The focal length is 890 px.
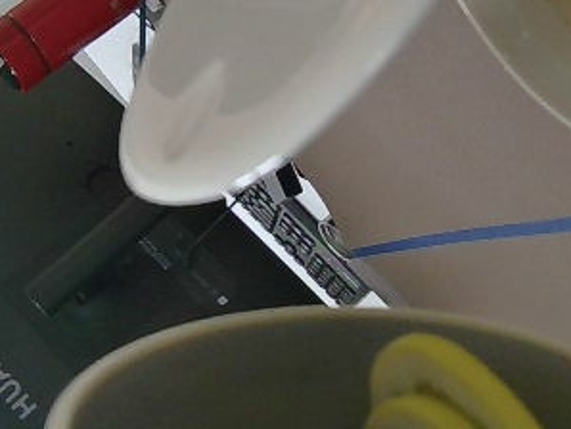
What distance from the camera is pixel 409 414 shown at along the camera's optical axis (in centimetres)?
13.3

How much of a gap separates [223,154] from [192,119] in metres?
0.03

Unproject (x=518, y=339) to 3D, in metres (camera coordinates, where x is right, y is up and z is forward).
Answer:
(0.038, -0.021, 0.146)

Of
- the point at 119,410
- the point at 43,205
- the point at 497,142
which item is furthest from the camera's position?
the point at 43,205

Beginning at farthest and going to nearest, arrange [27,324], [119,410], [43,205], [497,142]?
[43,205]
[27,324]
[497,142]
[119,410]

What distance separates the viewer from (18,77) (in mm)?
763

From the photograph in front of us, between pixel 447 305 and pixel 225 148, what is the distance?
628 mm

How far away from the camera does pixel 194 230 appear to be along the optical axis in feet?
2.86

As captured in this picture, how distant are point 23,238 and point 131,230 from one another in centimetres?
13.9

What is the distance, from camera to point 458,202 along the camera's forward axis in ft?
1.91

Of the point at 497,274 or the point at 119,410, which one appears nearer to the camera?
the point at 119,410

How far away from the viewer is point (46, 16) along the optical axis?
0.77m

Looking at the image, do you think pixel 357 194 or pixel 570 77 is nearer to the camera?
pixel 570 77

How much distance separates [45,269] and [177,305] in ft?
0.43

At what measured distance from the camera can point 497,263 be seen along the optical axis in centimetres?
59.9

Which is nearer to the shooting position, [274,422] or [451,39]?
[274,422]

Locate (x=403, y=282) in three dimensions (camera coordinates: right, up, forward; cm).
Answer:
(10.0, -5.8, 75.0)

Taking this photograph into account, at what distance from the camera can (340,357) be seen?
15.2 centimetres

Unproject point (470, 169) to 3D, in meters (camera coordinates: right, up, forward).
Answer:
(0.113, 0.027, 0.541)

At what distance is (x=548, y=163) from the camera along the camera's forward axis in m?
0.48

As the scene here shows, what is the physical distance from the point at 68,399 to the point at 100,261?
0.66 meters

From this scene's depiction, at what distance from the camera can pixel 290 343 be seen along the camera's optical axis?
14.9cm

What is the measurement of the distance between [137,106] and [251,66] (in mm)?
31
